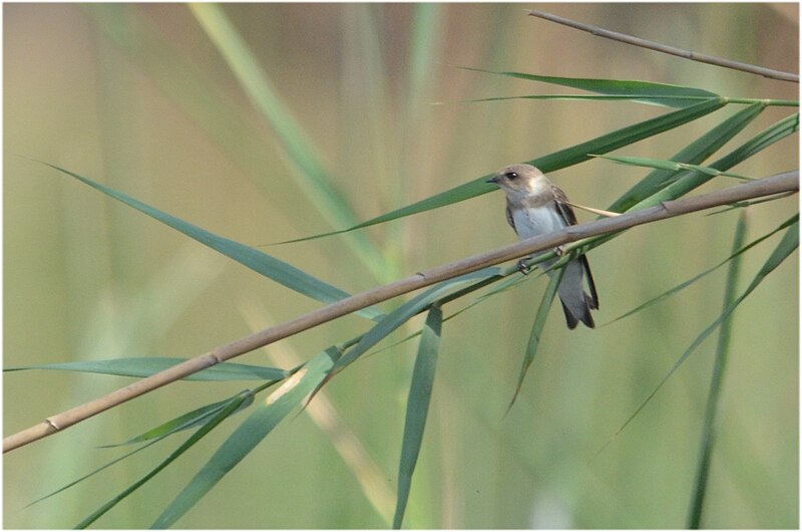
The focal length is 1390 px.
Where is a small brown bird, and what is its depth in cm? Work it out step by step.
Position in the image: (545, 219)
Edge pixels: (513, 165), (593, 325)
Span in the image = √((593 − 513)² + (325 − 165)²) = 179 px
Real span ≈ 11.4 cm
Depth = focal length × real span / span in the image = 1390 × 11.4 / 179 = 88.5 cm
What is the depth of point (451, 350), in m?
0.785
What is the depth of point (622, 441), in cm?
83.7
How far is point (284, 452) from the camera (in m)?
0.924
